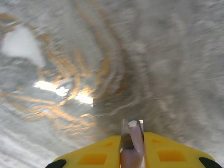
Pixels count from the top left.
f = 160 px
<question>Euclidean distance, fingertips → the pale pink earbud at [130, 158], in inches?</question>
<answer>0.4in.</answer>
